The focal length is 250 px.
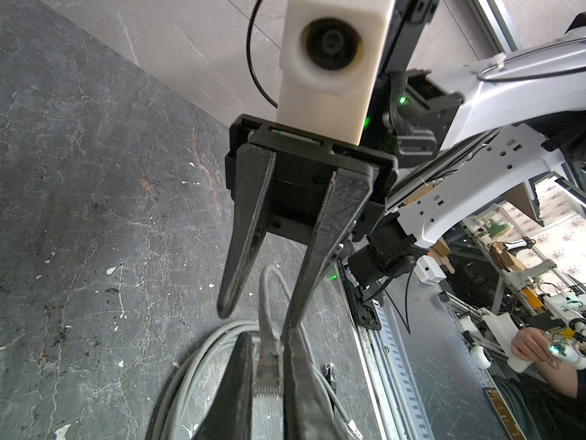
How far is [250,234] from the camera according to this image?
0.112 m

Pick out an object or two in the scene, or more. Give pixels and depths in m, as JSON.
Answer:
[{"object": "plug", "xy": [266, 371], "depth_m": 0.079}]

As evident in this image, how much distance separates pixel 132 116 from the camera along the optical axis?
34.7 cm

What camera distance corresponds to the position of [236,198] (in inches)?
4.59

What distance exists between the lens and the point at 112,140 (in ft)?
0.980

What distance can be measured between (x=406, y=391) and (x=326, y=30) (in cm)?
50.6

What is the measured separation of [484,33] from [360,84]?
26.26 inches

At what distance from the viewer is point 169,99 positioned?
0.441 meters

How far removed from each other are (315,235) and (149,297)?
0.200m

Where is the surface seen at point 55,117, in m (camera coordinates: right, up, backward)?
(-0.282, 0.113, -0.259)

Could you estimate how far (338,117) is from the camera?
0.133 meters

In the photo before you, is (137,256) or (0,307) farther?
(137,256)

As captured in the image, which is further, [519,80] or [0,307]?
[519,80]

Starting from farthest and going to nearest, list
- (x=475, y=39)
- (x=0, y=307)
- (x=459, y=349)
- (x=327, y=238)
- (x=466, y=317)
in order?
(x=466, y=317) > (x=459, y=349) > (x=475, y=39) > (x=0, y=307) > (x=327, y=238)

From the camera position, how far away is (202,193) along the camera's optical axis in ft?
1.190

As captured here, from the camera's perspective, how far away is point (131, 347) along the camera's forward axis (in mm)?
201

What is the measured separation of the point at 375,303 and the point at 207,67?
58.4cm

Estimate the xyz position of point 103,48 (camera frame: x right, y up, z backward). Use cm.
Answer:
(-33.4, 28.1, -38.7)
